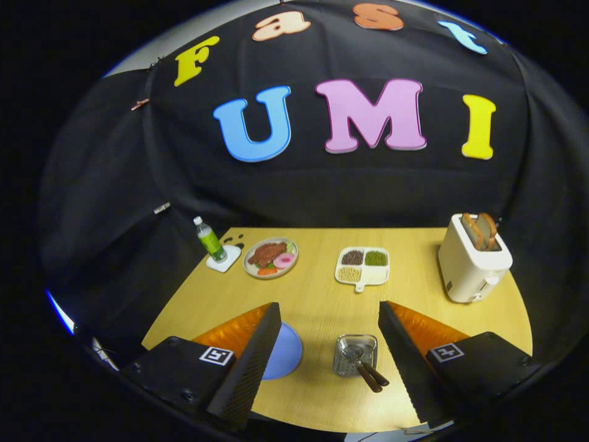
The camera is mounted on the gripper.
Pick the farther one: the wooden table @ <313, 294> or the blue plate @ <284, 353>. The wooden table.
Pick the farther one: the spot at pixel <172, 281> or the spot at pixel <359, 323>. The spot at pixel <172, 281>.
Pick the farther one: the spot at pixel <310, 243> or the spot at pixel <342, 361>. The spot at pixel <310, 243>.
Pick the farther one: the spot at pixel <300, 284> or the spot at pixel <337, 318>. The spot at pixel <300, 284>.
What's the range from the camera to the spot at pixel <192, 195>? 100.1 cm.
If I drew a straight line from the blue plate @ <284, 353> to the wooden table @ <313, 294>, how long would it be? 21.0 cm.
